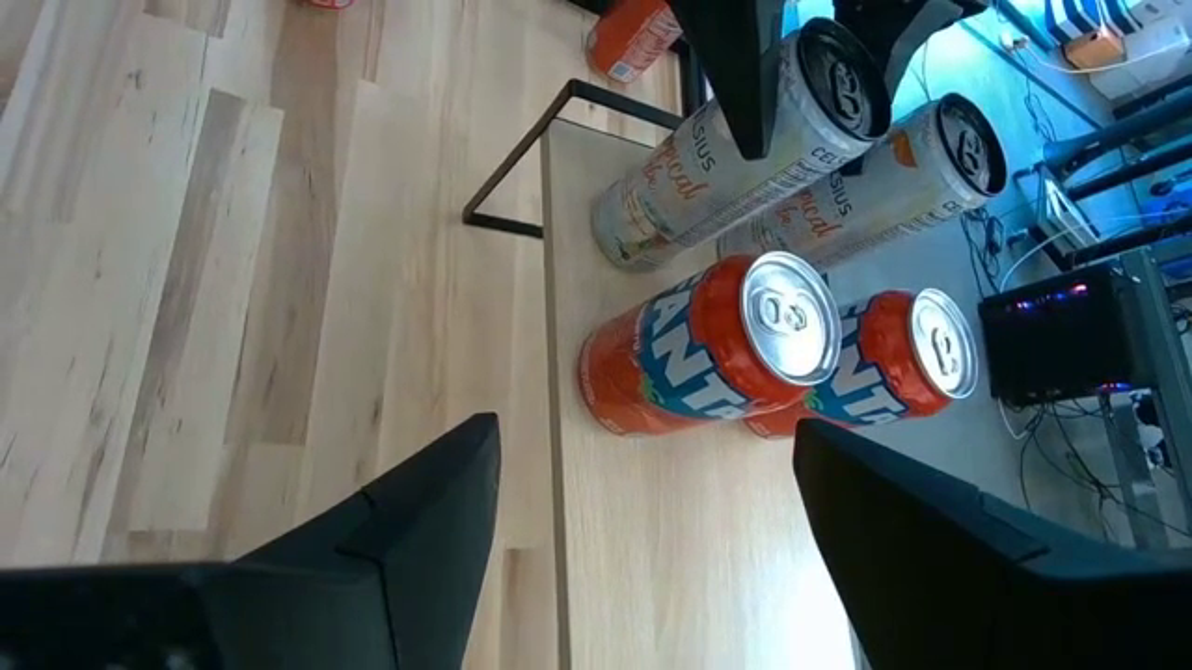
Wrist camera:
<question>Do you know how wide the canned beverage at pixel (714, 354) is?</question>
<answer>5.9 cm</answer>
<question>the depth at the slim can at pixel (636, 34)?</question>
<answer>54.2 cm</answer>
